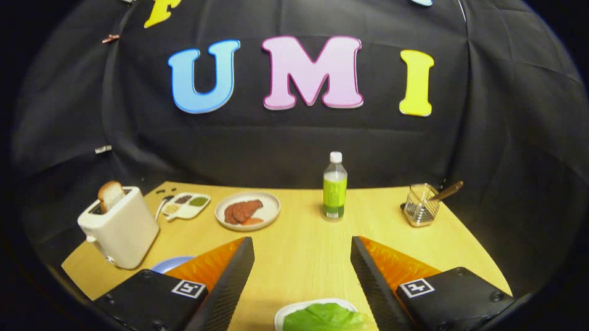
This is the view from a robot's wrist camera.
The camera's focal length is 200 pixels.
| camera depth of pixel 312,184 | 0.784 m |
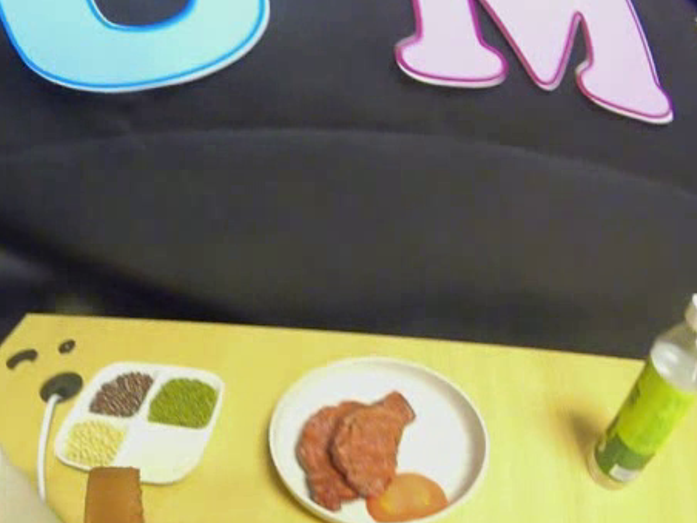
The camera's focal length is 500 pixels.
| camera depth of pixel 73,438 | 0.403 m |
